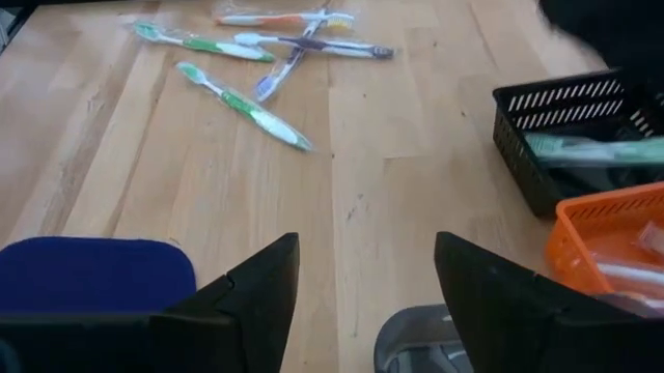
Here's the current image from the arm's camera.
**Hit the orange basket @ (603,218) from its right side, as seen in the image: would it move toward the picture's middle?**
yes

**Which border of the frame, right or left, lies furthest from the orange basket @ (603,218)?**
left

